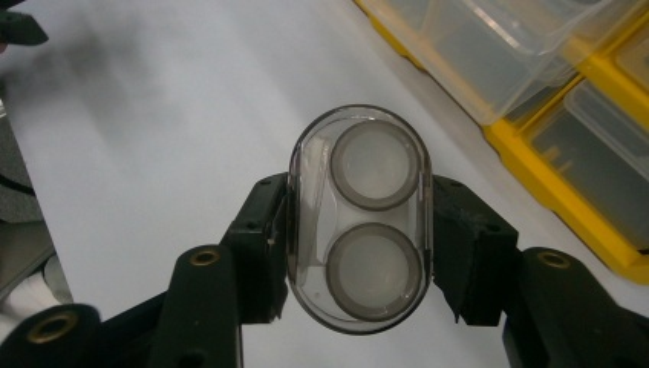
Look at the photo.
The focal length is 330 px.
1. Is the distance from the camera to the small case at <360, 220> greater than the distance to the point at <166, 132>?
no
